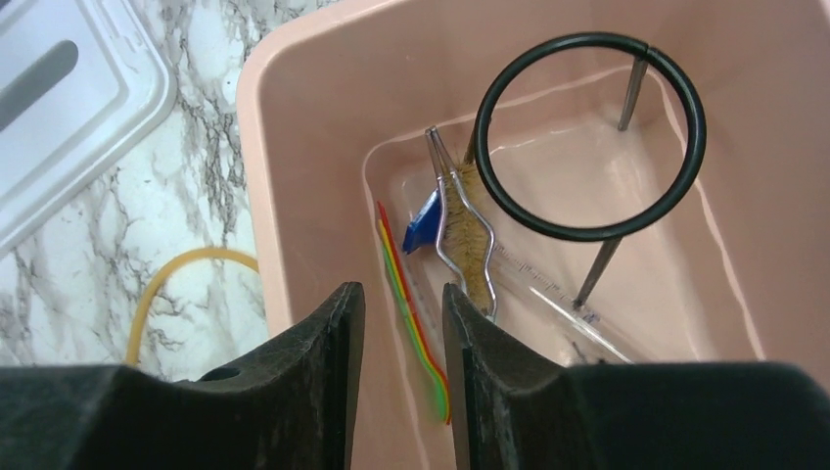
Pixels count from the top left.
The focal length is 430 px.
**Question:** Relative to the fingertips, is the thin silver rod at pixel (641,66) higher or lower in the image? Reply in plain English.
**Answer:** In the image, the thin silver rod at pixel (641,66) appears higher than the fingertips.

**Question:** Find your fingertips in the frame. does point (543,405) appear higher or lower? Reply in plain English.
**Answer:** Point (543,405) is lower in the frame.

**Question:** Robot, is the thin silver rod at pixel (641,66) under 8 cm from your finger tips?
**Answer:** no

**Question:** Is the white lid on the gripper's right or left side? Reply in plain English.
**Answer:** Left for the white lid.

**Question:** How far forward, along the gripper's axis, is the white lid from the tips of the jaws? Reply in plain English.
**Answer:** 26 cm ahead.

